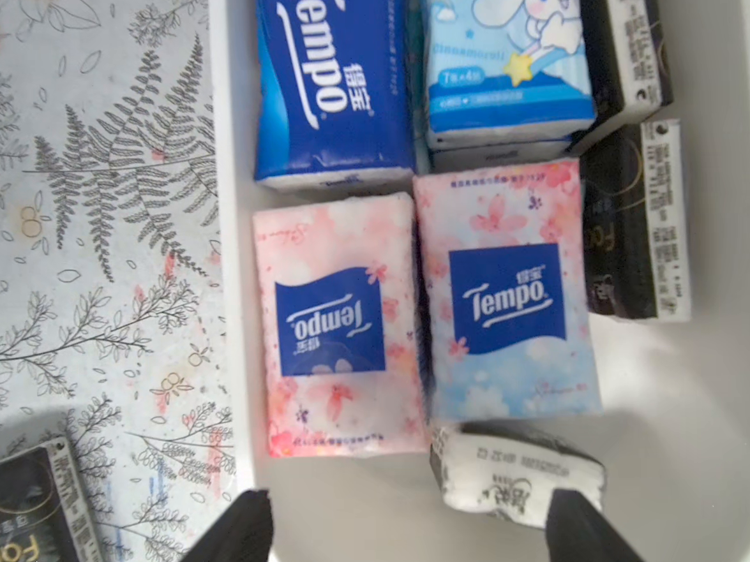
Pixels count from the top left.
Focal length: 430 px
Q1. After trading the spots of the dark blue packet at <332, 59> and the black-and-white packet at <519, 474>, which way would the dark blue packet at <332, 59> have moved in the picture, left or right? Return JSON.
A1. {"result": "right"}

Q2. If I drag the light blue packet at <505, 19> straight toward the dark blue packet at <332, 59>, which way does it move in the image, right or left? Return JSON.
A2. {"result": "left"}

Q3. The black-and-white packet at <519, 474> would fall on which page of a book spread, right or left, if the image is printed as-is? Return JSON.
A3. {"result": "right"}

